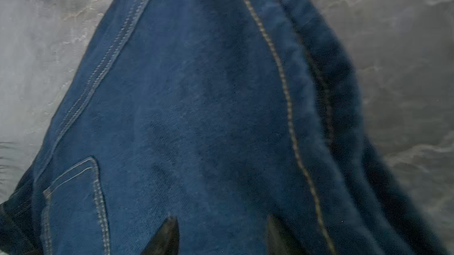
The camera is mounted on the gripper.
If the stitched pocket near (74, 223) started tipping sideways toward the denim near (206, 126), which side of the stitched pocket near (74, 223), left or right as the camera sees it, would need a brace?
right
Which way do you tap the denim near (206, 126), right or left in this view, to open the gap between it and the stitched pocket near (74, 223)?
right
